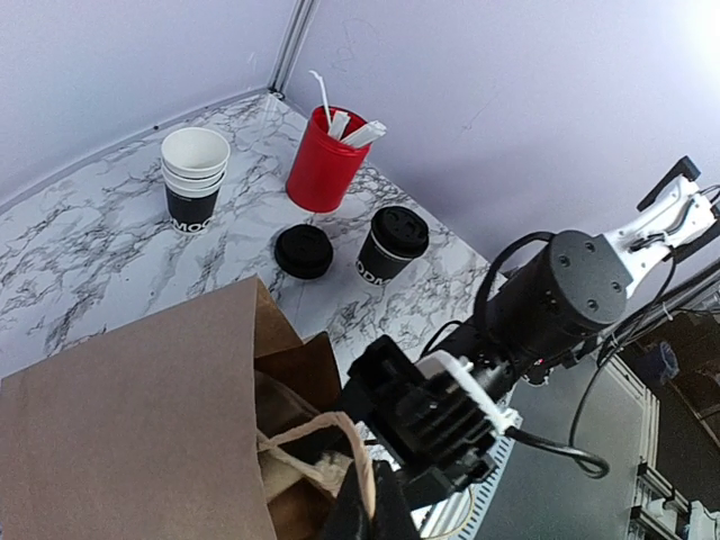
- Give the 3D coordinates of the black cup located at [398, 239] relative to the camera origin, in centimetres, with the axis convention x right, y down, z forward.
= (4.3, -5.2, 51.1)
